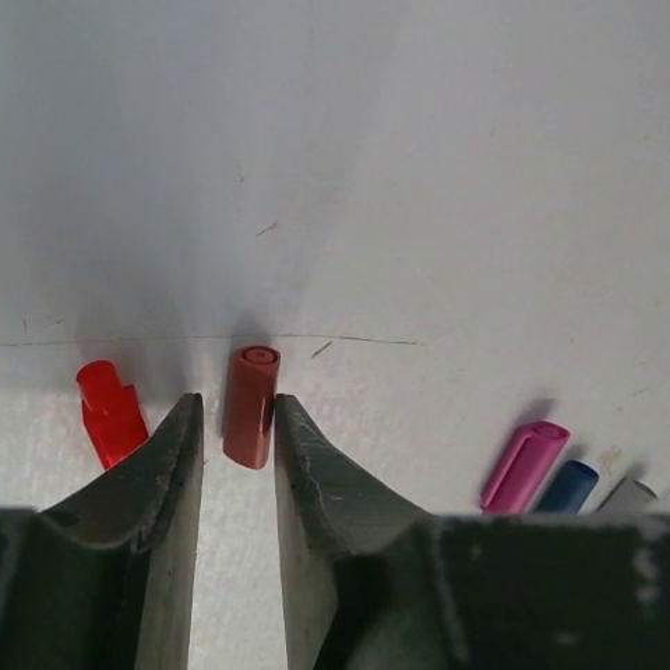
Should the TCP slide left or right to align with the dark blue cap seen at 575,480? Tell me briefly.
To reach the dark blue cap seen at 575,480, the hand has to go right.

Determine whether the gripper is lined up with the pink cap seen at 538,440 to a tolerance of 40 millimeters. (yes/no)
No.

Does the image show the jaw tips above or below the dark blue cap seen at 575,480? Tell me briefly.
The jaw tips appear above the dark blue cap seen at 575,480 in the image.

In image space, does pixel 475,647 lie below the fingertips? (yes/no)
Yes.

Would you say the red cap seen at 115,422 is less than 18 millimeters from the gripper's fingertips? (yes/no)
No.

